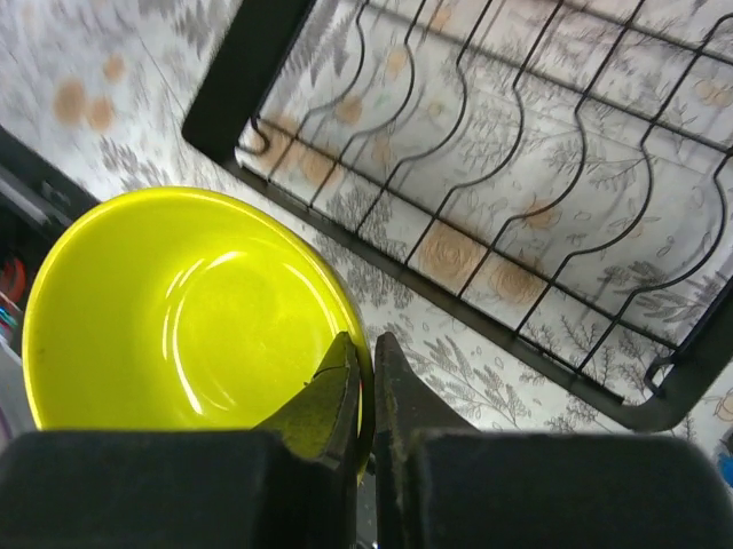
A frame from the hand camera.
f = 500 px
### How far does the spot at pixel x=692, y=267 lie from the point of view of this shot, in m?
Around 0.248 m.

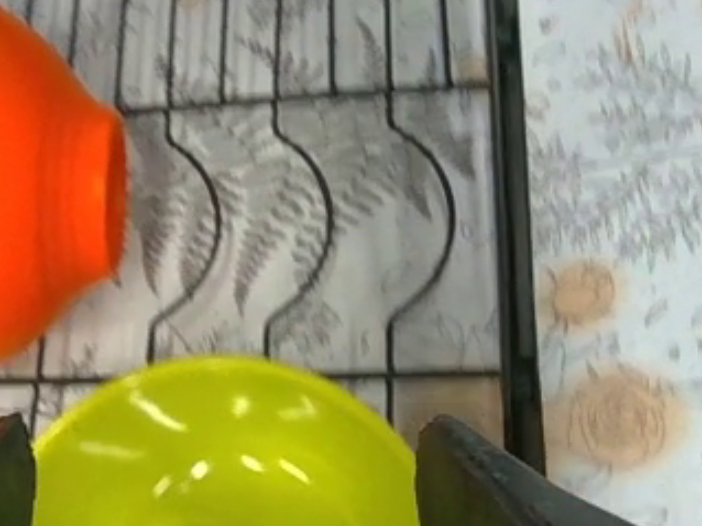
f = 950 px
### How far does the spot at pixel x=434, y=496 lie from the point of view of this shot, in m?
Around 0.137 m.

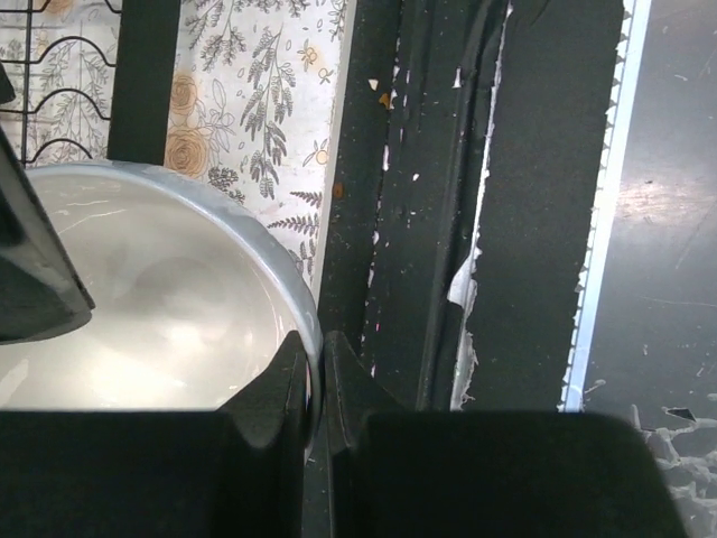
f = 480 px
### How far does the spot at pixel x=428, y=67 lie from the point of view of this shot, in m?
Around 0.285 m.

